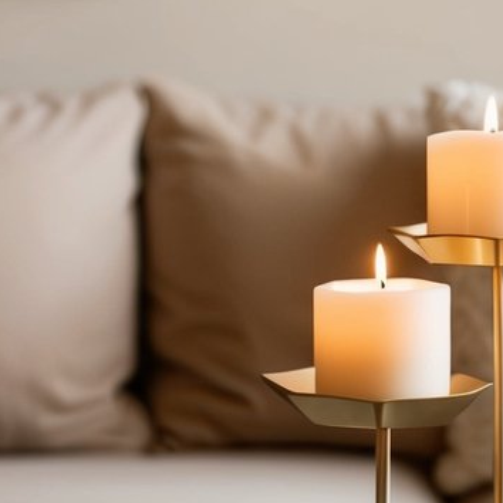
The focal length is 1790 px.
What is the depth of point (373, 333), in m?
1.060
